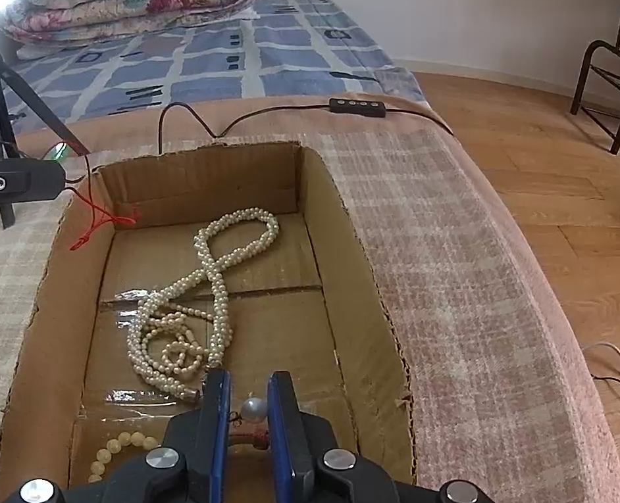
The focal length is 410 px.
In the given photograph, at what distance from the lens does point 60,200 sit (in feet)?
1.134

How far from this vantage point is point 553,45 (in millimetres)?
1449

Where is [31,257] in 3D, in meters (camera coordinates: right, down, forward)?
(-0.235, 0.002, 0.286)

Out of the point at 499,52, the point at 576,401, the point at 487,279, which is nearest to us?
the point at 576,401

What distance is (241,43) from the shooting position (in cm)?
77.3

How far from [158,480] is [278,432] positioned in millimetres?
31

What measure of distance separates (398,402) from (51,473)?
17.0cm

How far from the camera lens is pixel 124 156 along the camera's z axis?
39.9 cm

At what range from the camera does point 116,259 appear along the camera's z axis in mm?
278

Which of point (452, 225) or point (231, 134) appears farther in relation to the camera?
point (231, 134)

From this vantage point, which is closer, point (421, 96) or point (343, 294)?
point (343, 294)

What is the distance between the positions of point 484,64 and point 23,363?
1.888 metres

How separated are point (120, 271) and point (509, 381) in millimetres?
275

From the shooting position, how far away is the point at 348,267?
22.8cm

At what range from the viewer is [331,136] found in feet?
1.395

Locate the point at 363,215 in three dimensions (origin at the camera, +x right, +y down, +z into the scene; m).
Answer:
(0.045, -0.030, 0.332)

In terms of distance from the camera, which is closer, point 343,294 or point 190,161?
point 343,294

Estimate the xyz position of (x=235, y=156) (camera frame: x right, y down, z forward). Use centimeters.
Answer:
(-5.3, -7.1, 28.9)

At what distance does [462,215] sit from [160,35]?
89.1 cm

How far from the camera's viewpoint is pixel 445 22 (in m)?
1.409

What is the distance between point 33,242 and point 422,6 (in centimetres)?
160.1

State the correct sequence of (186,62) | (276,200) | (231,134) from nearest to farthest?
(276,200), (231,134), (186,62)

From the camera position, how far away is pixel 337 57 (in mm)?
707
